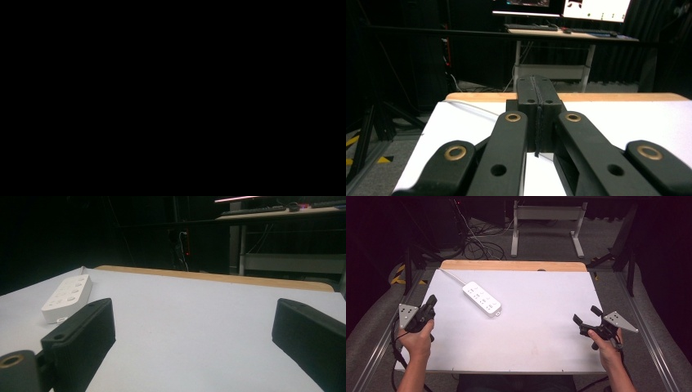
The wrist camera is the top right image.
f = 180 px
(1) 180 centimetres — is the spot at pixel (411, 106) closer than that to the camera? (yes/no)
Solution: yes
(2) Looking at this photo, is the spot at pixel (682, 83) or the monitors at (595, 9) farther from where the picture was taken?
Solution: the monitors at (595, 9)
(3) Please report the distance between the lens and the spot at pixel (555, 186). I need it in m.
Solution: ~0.248 metres
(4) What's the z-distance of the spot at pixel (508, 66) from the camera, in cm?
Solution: ~221.2 centimetres
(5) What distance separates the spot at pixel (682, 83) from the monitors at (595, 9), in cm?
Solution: ~94.9 centimetres
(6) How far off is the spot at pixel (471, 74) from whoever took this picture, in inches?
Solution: ~83.7 inches
